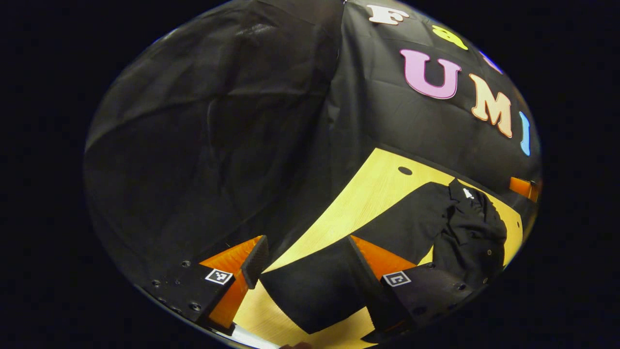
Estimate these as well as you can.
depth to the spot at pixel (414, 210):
26 centimeters
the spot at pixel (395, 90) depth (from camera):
54 centimeters
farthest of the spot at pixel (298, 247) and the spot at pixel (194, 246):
The spot at pixel (194, 246)
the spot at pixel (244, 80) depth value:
25 centimeters
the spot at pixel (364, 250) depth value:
11 centimeters
